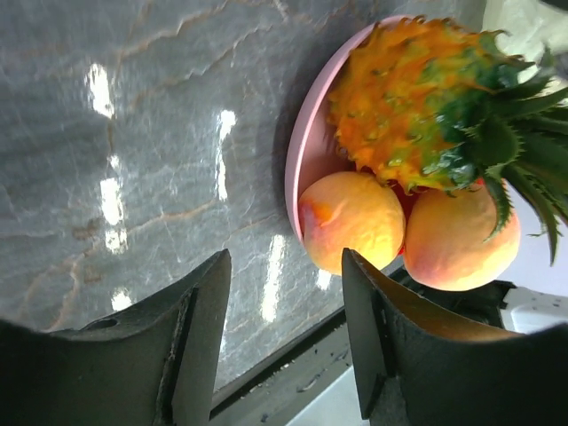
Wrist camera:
lateral correction for the round pink plate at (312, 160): 19 millimetres right
gripper lateral delta to the yellow fruit at (346, 210): 38 millimetres right
end effector to the round pink plate axial: 113 millimetres
the pineapple offset from gripper (L/R): 73 millimetres right
